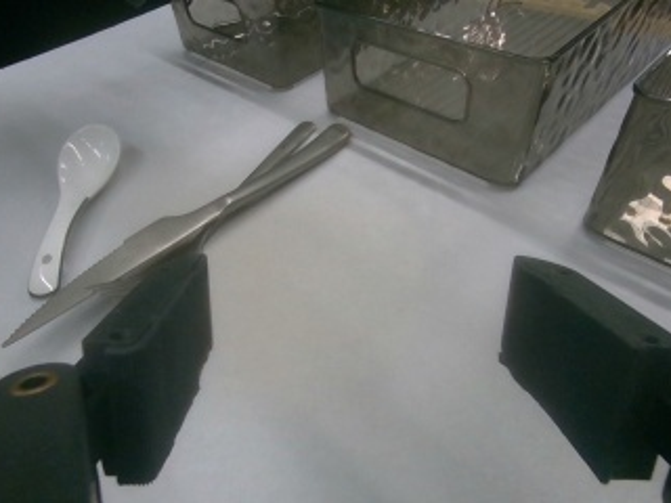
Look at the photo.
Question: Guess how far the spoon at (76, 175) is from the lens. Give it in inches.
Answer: 11.6

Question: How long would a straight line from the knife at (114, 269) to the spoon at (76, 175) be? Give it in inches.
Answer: 4.5

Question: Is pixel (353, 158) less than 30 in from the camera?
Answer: yes

